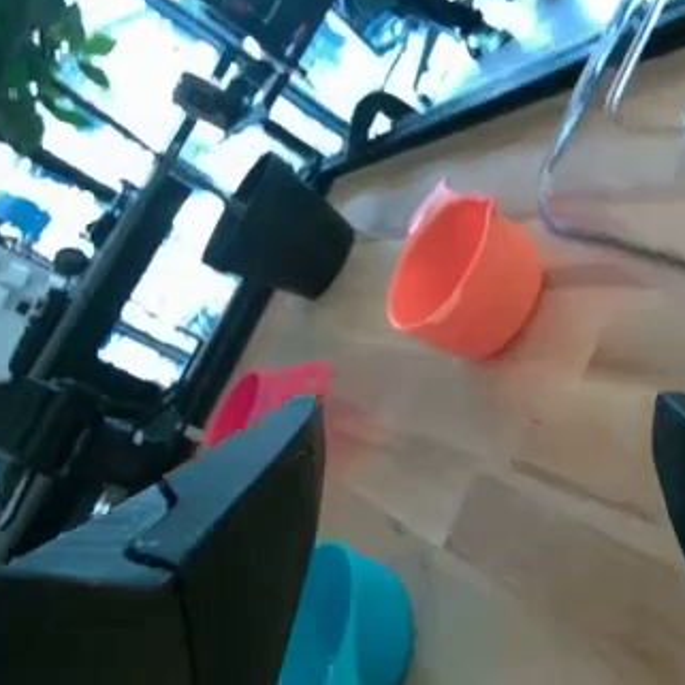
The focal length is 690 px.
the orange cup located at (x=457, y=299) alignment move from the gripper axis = Right: 0.2cm, down: 5.5cm.
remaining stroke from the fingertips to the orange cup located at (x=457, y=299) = 20.3cm.
